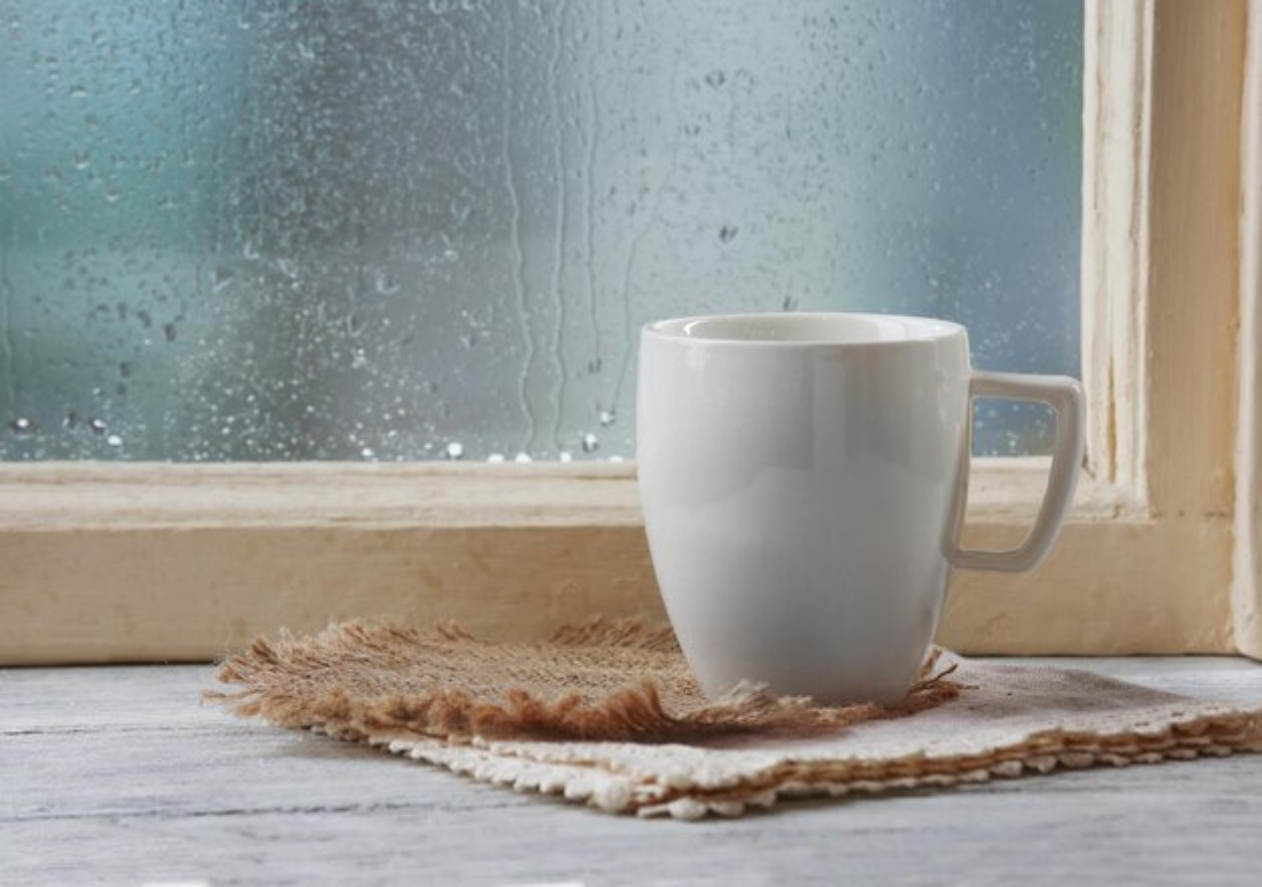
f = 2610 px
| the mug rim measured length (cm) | 9 |
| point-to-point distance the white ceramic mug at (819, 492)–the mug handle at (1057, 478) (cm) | 7 |
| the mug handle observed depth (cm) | 69 |
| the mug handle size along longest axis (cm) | 5 |
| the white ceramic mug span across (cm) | 10 |
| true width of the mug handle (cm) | 3 |
